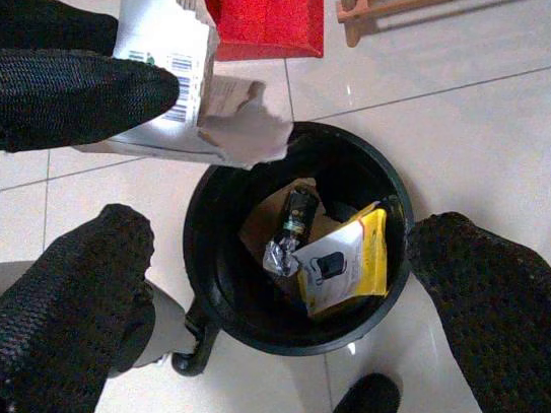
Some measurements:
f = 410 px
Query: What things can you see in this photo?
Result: Black gripper fingers, a torn carton, a black bin with rubbish in it, a red object, a wooden piece and a tiled floor
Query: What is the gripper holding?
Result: A torn, whitish carton with a barcode
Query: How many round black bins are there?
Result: One
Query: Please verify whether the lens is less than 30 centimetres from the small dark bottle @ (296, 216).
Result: No.
